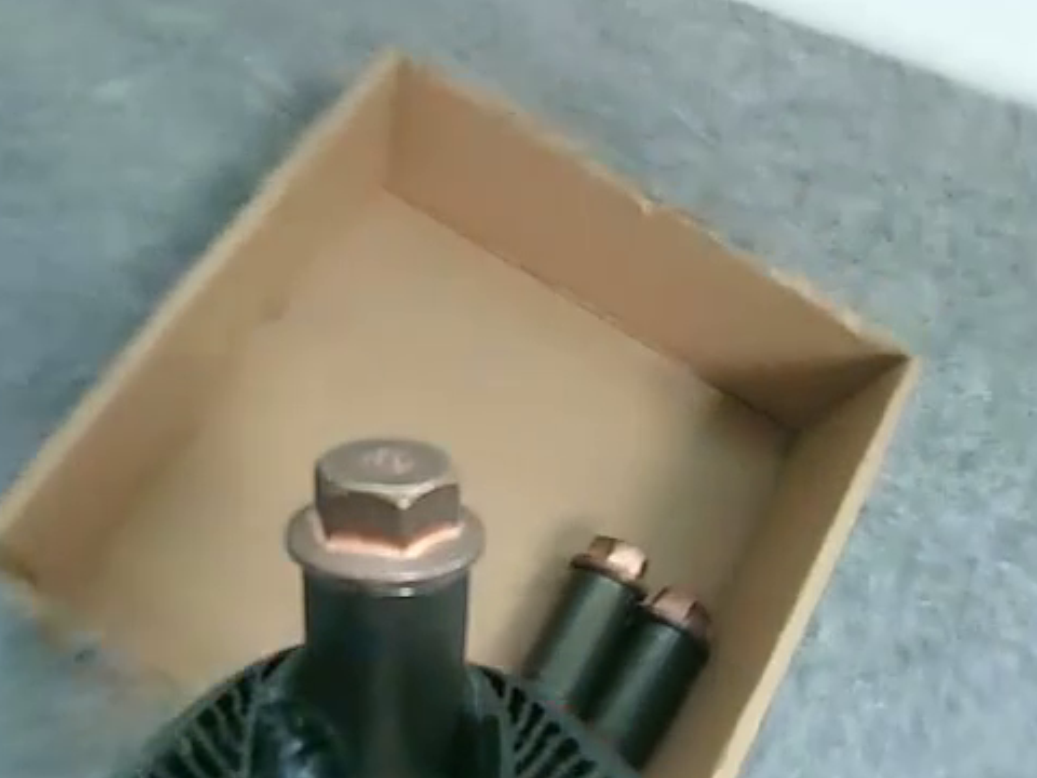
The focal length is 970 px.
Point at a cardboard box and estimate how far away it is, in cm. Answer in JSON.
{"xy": [443, 277], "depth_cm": 27.6}
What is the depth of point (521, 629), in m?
0.247
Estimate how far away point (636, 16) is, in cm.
32.3
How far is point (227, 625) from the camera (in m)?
0.237
